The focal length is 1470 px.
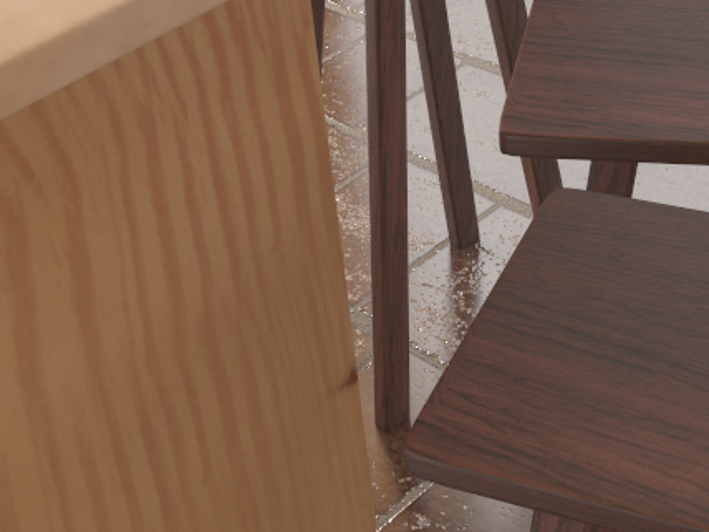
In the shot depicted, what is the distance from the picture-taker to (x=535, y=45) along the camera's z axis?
5.53ft

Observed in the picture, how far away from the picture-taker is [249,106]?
1.62m

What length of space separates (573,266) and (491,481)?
0.27 m

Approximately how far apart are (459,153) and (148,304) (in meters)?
1.14

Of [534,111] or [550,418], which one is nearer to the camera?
[550,418]

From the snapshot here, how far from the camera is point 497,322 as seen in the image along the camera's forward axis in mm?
1307

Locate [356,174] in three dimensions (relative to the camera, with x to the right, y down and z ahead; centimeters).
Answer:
(1, -19, 304)

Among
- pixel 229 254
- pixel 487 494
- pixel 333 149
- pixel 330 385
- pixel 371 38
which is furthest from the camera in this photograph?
pixel 333 149

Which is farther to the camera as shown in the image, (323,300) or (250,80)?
(323,300)

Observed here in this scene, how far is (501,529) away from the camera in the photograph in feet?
7.37

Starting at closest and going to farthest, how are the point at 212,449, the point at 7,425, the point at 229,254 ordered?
the point at 7,425 → the point at 229,254 → the point at 212,449

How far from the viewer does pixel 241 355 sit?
1.77m

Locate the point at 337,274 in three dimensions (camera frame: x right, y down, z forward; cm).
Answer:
(-2, 1, 185)

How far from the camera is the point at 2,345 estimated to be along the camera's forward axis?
149 cm

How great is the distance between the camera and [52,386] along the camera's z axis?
1.57 meters

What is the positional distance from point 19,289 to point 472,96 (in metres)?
1.89

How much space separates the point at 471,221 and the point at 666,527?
1.68 metres

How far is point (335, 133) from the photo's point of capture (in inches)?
125

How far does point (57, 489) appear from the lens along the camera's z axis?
1.63 m

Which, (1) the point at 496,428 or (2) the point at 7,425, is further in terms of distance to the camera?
(2) the point at 7,425

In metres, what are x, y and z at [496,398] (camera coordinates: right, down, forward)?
(0.12, 0.11, 1.23)

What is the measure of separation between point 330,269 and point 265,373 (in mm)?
152

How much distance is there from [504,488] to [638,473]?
0.10m
